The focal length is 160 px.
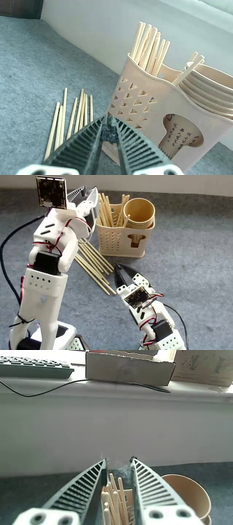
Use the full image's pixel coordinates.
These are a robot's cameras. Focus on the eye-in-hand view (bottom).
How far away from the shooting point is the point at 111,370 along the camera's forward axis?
0.331 metres

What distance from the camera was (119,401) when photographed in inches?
15.86

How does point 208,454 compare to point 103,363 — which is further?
point 208,454

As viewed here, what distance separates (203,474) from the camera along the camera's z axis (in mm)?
546

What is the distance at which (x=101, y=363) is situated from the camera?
0.321 m

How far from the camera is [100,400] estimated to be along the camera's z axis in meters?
0.392

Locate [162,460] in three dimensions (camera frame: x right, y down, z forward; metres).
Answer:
(0.153, 0.076, 0.545)

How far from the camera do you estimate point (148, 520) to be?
67mm

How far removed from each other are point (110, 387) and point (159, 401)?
14.1 cm

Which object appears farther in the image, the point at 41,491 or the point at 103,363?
the point at 41,491

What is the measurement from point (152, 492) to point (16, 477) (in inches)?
18.52

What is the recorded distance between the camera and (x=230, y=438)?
557mm

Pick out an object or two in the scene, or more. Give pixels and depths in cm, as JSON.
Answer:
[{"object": "cardboard box", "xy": [129, 368], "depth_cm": 33.2}, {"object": "chopstick tops", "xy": [113, 500], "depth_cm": 21.9}, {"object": "keyboard", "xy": [35, 366], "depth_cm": 30.6}]

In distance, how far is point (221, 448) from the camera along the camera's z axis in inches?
22.66

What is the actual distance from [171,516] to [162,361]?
0.330 m

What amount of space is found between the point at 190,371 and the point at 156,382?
0.147 m

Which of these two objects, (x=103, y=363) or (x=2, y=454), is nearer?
(x=103, y=363)

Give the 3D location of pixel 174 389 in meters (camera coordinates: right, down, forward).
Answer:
(0.134, -0.112, 0.382)
